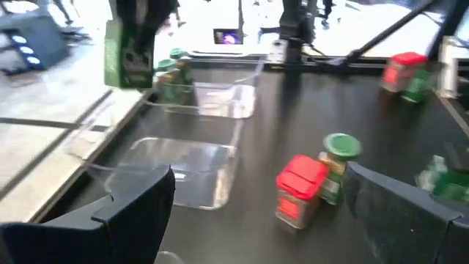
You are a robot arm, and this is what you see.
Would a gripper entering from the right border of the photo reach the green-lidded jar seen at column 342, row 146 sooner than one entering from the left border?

Yes

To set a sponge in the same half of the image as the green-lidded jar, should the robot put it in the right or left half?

Right

